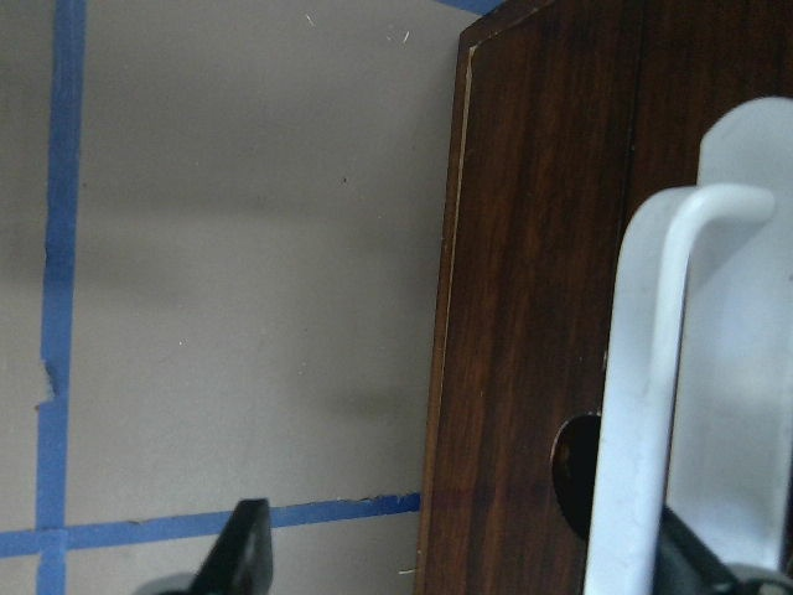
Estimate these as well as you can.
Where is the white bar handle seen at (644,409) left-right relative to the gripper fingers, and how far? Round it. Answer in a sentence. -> The lateral offset of the white bar handle seen at (644,409) from the gripper fingertips is 0.04 metres to the right.
